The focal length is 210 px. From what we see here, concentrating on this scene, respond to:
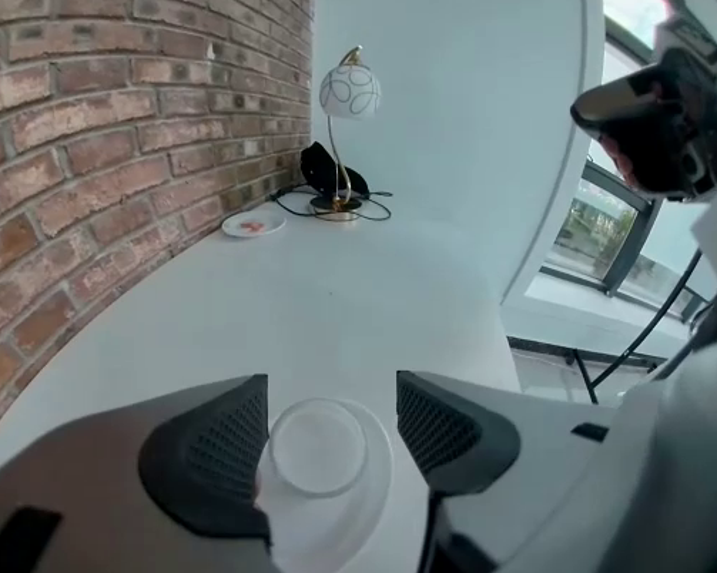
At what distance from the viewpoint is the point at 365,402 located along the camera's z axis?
203 millimetres

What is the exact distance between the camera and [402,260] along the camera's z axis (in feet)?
1.381

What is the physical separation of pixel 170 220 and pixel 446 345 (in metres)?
0.511

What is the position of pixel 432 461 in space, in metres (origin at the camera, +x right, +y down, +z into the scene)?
(0.030, 0.067, 0.070)

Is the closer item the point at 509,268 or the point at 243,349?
the point at 243,349

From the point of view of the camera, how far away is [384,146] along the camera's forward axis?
73.9 cm

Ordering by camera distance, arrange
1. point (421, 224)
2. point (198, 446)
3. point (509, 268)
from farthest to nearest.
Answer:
point (509, 268)
point (421, 224)
point (198, 446)

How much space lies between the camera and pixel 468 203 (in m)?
0.807

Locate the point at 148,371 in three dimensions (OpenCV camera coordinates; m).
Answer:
(-0.236, 0.103, 0.173)

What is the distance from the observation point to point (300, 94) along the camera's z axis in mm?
590

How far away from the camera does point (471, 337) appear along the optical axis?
0.285 meters

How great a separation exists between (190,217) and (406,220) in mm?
548

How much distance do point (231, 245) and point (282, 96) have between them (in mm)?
534

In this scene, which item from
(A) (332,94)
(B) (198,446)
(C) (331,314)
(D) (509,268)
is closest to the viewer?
(B) (198,446)

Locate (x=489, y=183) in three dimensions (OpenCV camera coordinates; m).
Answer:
(0.531, -0.402, 0.742)

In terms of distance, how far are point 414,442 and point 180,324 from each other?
301 millimetres

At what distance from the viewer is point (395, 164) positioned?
77.5 centimetres

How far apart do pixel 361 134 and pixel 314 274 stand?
2.260 feet

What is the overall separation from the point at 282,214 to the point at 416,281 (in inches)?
15.58

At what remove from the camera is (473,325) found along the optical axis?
30.2 cm

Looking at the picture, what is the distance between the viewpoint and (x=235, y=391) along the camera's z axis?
0.070 metres

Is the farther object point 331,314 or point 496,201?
point 496,201

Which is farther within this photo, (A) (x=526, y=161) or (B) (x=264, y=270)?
(A) (x=526, y=161)
